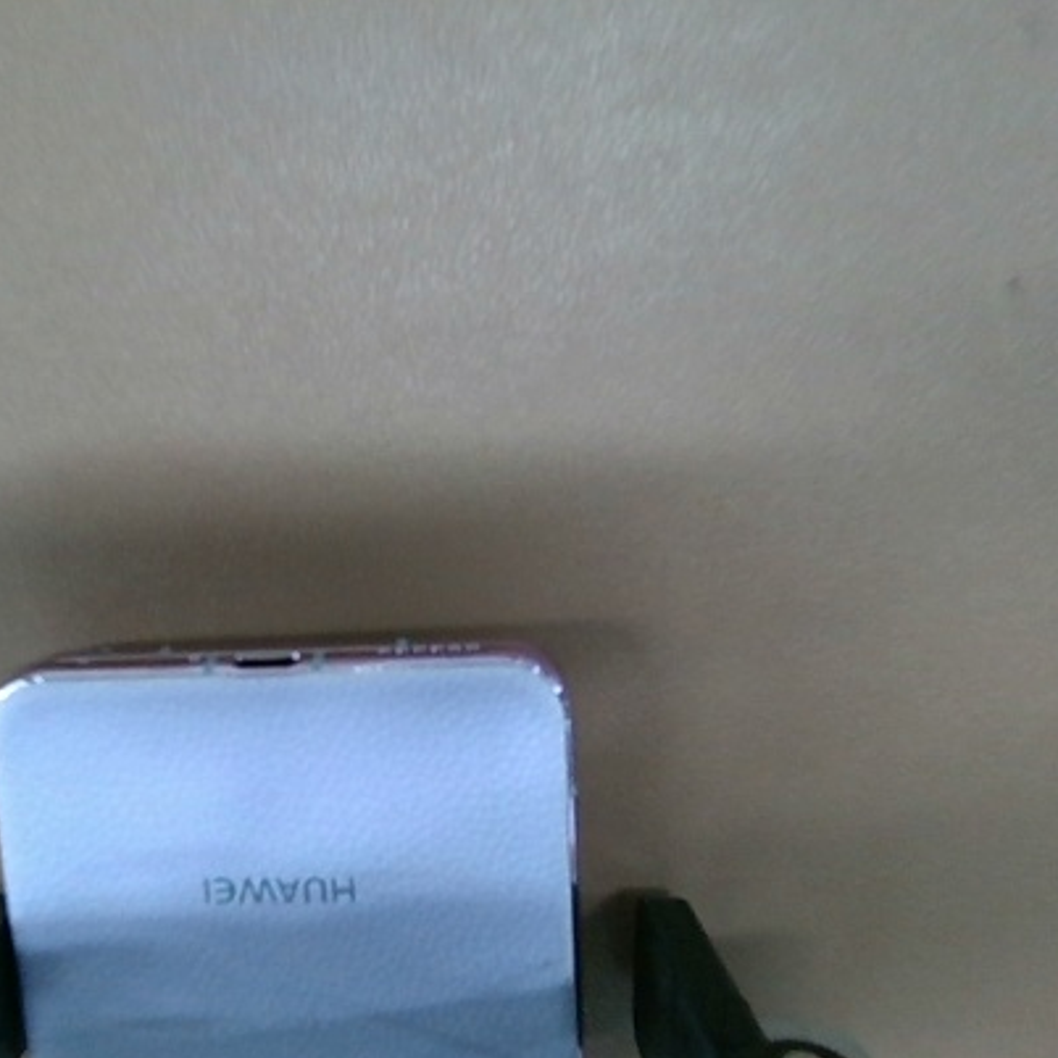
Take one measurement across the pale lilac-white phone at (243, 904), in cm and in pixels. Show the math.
True span ≈ 7.1 cm
Opposite edges: (8, 910), (571, 896)
Span in the image = √((571 - 8)² + (910 - 896)²) = 563 px
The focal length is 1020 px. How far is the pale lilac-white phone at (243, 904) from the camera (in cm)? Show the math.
Depth = focal length · true span / span in the image = 1020 · 7.1 / 563 = 12.9 cm
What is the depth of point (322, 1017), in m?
0.130
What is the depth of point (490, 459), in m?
0.135
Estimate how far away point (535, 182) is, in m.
0.130
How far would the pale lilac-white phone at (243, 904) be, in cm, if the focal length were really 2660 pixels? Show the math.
Depth = focal length · true span / span in the image = 2660 · 7.1 / 563 = 33.5 cm
